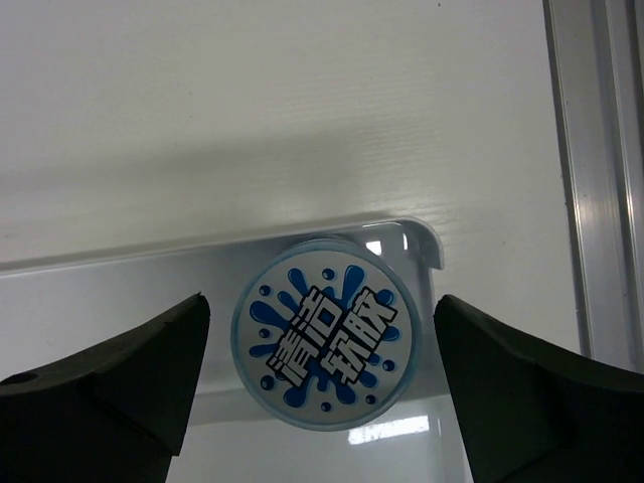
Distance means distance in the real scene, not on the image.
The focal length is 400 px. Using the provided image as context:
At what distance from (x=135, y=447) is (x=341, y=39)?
186 millimetres

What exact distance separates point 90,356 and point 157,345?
0.054 feet

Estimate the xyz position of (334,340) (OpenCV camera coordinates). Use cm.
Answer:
(0.2, 3.1, 13.1)

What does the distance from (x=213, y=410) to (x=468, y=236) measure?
0.158 meters

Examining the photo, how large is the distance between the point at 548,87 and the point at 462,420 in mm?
165

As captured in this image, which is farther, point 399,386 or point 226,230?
point 226,230

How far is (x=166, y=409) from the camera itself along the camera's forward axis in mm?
107

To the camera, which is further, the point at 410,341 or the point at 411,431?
the point at 411,431

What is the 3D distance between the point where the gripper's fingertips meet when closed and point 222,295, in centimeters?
7.2

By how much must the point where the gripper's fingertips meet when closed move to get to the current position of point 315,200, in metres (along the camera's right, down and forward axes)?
(-0.004, -0.044, 0.049)

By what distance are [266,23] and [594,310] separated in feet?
0.727

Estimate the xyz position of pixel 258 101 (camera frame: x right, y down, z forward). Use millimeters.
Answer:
(-35, -72, 194)

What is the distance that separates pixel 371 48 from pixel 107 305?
0.607ft

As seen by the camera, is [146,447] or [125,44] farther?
[125,44]

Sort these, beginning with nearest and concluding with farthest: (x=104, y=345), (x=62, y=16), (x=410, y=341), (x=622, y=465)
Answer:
1. (x=622, y=465)
2. (x=104, y=345)
3. (x=410, y=341)
4. (x=62, y=16)

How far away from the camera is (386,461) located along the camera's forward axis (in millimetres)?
205

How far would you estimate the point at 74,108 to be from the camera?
195mm

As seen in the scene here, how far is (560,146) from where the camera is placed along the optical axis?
0.654 feet

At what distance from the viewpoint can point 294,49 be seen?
0.193 m

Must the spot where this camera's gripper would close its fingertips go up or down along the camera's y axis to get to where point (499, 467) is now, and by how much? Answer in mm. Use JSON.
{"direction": "down", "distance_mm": 33}

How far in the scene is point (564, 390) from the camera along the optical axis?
0.230 feet

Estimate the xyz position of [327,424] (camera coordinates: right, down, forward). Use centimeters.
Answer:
(-0.1, 6.0, 13.3)

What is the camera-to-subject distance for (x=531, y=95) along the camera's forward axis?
0.193 m

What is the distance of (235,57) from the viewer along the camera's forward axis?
193mm

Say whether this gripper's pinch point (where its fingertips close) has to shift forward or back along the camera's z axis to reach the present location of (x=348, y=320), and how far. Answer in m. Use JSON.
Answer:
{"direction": "back", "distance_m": 0.019}

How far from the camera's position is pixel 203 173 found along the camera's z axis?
0.197 metres

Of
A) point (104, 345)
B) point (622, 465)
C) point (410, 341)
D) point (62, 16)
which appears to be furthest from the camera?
point (62, 16)
